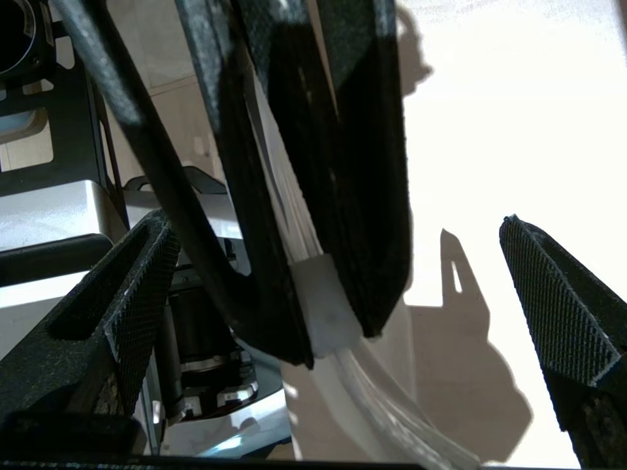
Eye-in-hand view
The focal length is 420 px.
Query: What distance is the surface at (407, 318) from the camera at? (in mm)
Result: 217 millimetres.
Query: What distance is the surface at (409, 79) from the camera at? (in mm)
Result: 230 millimetres.
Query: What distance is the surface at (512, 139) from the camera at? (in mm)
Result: 219 millimetres.
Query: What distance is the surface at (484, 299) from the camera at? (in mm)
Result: 212 millimetres.
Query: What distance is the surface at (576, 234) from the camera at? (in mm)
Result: 209 millimetres.
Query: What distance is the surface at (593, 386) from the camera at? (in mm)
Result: 74 millimetres.
